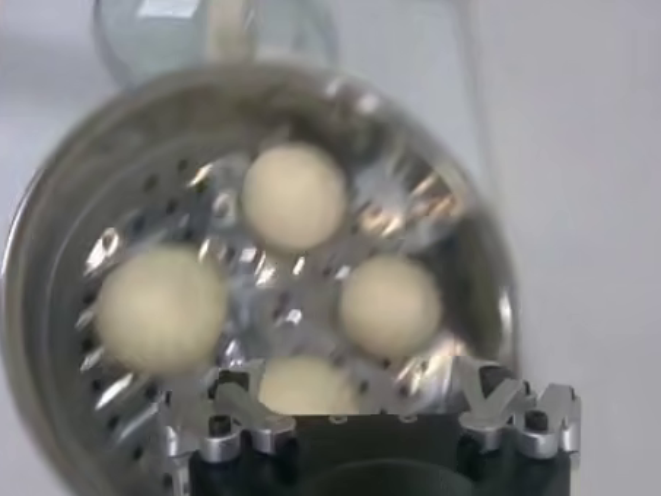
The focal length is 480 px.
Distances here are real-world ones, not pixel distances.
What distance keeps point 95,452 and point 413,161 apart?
0.903 feet

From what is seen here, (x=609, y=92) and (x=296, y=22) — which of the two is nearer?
(x=609, y=92)

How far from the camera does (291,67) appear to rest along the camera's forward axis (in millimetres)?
320

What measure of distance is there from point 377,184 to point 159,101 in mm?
163

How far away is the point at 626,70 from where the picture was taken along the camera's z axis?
518mm

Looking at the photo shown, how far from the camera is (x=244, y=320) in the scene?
1.071 ft

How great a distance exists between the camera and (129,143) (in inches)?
12.28

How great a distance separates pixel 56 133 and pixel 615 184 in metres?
0.581

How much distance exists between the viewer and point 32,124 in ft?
1.561

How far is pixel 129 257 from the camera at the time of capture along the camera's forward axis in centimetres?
31.4

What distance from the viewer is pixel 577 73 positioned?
1.856 feet

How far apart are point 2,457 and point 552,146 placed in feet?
2.104

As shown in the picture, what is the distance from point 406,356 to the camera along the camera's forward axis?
1.106 feet

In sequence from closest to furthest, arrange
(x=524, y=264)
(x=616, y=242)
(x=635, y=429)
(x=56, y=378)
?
(x=56, y=378)
(x=635, y=429)
(x=616, y=242)
(x=524, y=264)

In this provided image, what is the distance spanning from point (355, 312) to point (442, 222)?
0.313 ft

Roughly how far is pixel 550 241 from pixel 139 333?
0.489 m

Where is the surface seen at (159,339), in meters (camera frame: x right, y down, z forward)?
(-0.095, 0.051, 0.269)

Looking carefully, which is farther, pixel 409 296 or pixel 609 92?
pixel 609 92

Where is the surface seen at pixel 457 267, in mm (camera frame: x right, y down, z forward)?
(92, 14, 348)

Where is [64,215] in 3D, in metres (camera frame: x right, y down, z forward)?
(-0.158, -0.019, 0.288)

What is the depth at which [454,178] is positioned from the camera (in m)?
0.346

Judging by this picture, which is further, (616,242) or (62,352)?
(616,242)

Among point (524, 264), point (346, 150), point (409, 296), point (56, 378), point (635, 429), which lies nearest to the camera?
point (56, 378)
